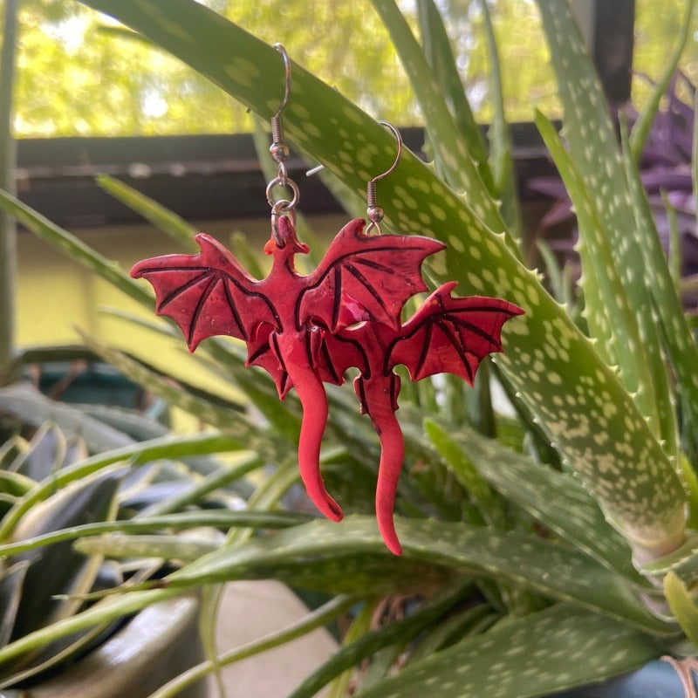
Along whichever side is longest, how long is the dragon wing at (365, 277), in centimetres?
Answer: 3 cm.
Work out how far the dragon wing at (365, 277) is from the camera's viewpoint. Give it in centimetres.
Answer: 16 cm.
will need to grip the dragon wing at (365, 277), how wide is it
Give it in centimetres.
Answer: 2 cm.
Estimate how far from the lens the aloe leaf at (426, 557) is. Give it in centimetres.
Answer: 21 cm.
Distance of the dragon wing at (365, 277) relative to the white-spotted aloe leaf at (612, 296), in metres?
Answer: 0.06 m.
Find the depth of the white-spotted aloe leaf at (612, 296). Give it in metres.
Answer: 0.19 m.
